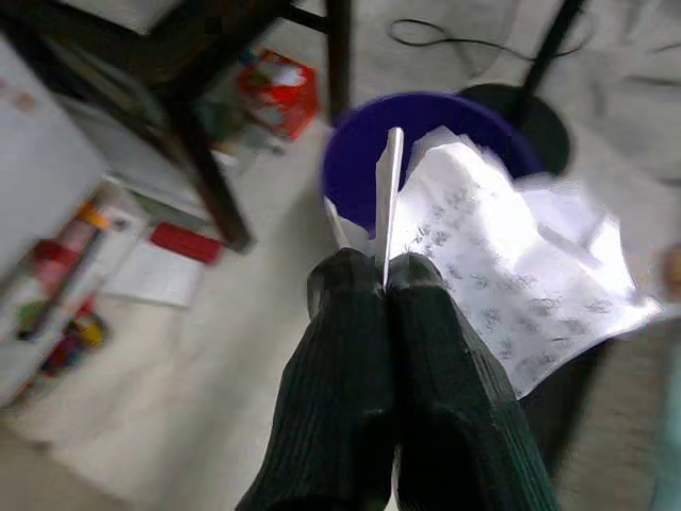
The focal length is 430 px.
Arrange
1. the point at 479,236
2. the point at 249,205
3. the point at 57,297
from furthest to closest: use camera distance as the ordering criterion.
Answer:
the point at 249,205 → the point at 57,297 → the point at 479,236

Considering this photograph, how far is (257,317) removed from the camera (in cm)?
79.3

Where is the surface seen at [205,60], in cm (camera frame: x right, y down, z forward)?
(-15.3, -22.0, 48.3)

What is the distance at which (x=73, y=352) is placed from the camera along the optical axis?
74.8 centimetres

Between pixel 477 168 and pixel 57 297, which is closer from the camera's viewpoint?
pixel 477 168

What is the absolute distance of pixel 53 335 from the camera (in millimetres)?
734

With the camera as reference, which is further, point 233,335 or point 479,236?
point 233,335

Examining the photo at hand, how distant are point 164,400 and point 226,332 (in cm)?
15.2

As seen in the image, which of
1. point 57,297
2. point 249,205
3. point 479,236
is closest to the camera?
point 479,236

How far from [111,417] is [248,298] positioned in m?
0.302

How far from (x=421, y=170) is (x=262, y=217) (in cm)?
76.0

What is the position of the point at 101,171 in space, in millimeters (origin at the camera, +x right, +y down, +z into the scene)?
(-391, -137, 703)

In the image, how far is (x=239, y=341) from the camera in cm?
77.8

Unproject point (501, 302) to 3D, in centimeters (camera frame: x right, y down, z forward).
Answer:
(4.4, 1.3, 11.9)

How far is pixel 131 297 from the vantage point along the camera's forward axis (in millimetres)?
786

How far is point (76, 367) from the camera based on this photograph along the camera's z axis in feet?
2.467

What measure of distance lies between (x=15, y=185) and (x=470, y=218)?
64.5 centimetres

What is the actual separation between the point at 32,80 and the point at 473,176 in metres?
0.601

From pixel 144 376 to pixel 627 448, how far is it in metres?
0.703

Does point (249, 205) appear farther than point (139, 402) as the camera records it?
Yes

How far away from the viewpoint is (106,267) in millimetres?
779

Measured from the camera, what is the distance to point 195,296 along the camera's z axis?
31.55 inches

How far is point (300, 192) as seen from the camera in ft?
2.909
